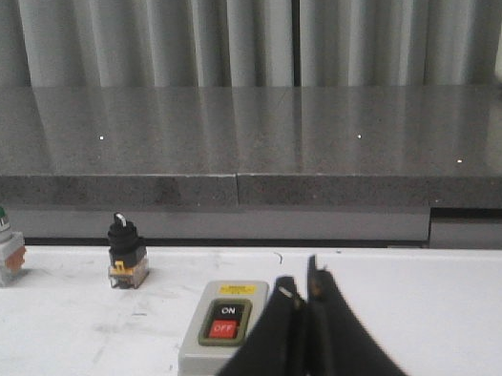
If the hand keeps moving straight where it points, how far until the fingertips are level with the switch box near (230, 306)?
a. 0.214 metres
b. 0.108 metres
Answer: a
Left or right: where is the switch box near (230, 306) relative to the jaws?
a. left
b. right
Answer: a
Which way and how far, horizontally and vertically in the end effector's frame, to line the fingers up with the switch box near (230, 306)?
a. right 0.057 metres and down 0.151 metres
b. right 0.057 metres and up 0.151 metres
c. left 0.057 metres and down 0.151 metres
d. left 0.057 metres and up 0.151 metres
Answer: c
